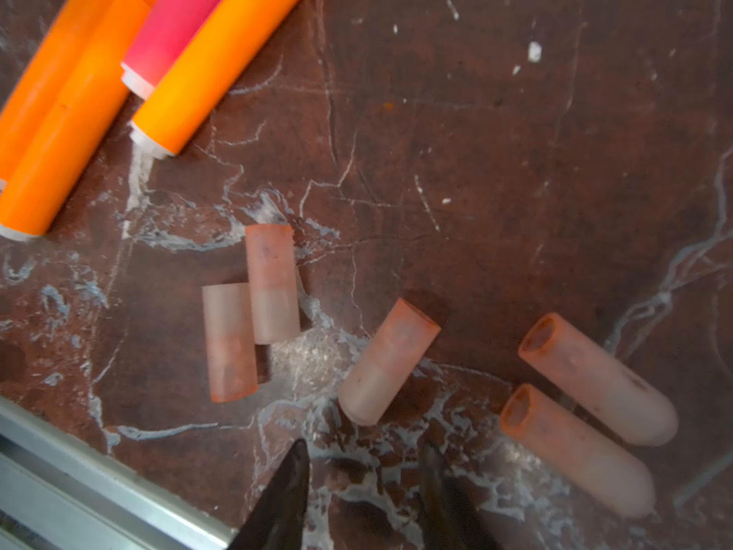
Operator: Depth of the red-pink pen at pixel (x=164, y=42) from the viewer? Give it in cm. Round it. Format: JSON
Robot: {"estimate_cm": 10}
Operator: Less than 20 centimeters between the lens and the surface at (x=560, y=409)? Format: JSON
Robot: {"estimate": true}
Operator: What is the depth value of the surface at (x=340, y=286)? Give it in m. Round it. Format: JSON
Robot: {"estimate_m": 0.11}
